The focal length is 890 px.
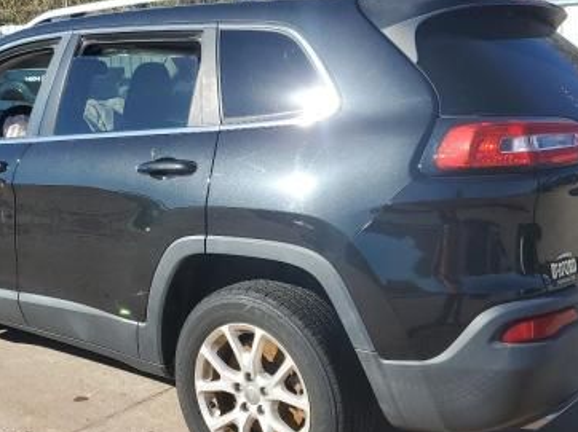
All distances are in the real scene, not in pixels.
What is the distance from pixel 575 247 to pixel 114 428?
6.97ft

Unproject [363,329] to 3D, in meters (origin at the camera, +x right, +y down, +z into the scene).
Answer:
(0.24, 0.37, 2.93)

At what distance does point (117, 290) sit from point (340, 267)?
114 cm

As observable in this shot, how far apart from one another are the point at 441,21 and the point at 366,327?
110 cm

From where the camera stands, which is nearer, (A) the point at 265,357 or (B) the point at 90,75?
(A) the point at 265,357

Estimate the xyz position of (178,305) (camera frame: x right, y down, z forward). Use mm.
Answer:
(-446, 359, 3551)

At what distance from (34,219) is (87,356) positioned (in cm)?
116

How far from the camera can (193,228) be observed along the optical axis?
3.29 m

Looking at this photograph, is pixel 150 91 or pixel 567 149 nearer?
pixel 567 149

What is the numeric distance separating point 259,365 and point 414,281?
28.8 inches

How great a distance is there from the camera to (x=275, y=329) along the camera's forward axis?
10.1 feet

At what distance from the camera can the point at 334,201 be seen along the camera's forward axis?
2924 mm

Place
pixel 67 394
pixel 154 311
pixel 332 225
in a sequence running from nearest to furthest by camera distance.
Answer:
pixel 332 225, pixel 154 311, pixel 67 394

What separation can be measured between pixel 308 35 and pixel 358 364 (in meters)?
1.17

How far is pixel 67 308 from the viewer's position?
3883 mm

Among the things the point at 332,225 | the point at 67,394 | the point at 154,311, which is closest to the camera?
the point at 332,225

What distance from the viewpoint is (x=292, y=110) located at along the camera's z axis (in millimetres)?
3176

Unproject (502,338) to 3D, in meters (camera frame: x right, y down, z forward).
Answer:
(0.65, 0.38, 2.80)

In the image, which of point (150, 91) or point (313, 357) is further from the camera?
point (150, 91)

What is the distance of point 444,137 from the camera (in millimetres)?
2848

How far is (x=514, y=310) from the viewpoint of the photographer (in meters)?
2.79

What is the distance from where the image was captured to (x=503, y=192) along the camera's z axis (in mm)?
2794

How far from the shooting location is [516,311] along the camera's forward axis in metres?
2.79
